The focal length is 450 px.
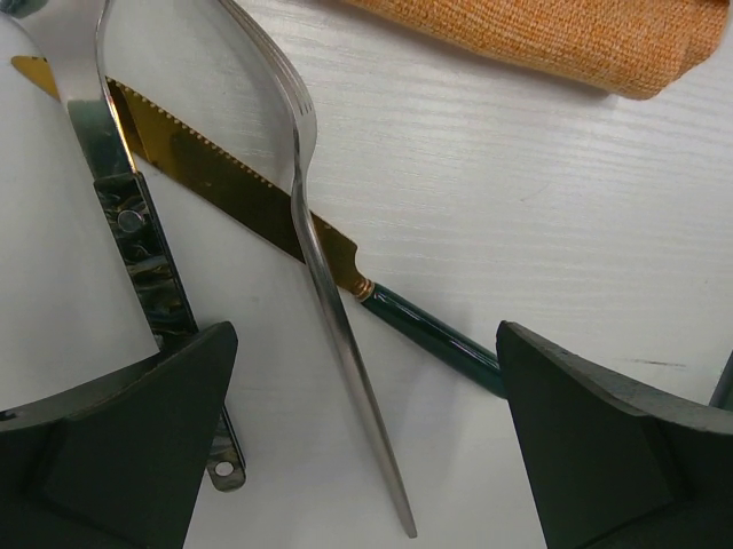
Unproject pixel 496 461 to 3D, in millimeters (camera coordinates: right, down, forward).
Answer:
(57, 81, 201)

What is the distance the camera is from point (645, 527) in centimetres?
7.3

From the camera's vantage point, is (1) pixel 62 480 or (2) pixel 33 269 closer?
(1) pixel 62 480

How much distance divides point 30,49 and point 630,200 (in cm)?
20.0

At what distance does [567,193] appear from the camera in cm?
16.7

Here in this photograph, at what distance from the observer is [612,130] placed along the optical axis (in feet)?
0.54

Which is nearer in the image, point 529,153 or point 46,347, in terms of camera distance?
point 46,347

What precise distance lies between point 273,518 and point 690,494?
0.16m

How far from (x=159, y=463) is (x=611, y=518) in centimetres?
9.3

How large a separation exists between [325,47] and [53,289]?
0.353 feet

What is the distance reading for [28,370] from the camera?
0.450ft

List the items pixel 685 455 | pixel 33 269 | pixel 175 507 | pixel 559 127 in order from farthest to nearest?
pixel 559 127 → pixel 33 269 → pixel 175 507 → pixel 685 455

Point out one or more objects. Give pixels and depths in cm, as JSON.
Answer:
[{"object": "silver utensil handle", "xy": [332, 320], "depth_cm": 15.7}, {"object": "dark marbled handle", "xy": [143, 252], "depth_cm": 13.0}, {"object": "gold serrated knife", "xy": [229, 183], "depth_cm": 13.4}]

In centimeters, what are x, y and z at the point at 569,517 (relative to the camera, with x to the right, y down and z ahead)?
(4.4, 5.2, 9.9)

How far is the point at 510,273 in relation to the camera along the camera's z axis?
0.563 feet

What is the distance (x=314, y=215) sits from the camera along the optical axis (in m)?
0.14

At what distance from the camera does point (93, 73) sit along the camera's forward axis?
0.12 meters

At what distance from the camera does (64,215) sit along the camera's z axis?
12.6 centimetres
